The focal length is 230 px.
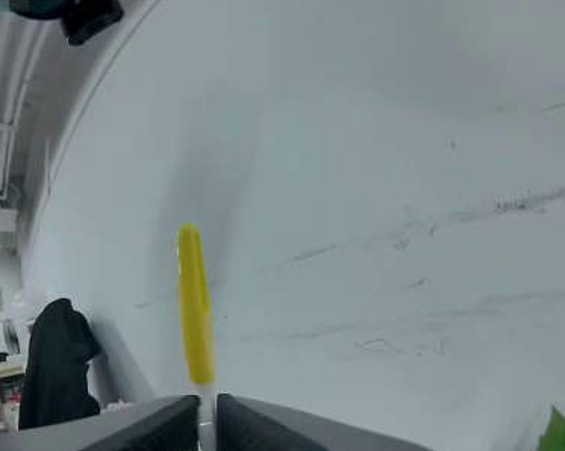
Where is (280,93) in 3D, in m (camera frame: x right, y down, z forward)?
(0.007, -0.228, 0.396)

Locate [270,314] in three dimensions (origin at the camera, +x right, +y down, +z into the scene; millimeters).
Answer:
(-14, 138, 347)

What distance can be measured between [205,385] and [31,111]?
298.8 cm

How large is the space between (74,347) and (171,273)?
1.399ft

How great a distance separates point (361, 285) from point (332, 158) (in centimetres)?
17.8

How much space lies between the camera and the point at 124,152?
24.52 inches

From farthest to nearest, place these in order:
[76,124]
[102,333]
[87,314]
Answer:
[76,124] > [87,314] > [102,333]

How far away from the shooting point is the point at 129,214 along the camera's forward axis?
57.0 centimetres

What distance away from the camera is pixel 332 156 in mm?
344

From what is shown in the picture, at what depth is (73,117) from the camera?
40.05 inches

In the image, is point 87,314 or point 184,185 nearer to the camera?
point 184,185

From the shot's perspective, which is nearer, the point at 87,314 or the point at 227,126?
the point at 227,126

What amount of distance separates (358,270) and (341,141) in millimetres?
179

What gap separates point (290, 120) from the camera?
15.01 inches

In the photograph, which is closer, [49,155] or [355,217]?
[355,217]

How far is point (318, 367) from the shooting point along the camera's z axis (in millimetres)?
302

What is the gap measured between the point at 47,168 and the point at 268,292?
2.110m

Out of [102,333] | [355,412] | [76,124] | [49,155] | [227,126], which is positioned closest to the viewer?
[355,412]

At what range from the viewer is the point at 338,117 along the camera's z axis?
34.8cm

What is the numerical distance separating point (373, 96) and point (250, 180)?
22.7cm

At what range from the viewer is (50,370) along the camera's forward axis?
32.2 cm

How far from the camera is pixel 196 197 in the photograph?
45.2 centimetres

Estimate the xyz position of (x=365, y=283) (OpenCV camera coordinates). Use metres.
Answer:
(0.110, 0.071, 0.300)
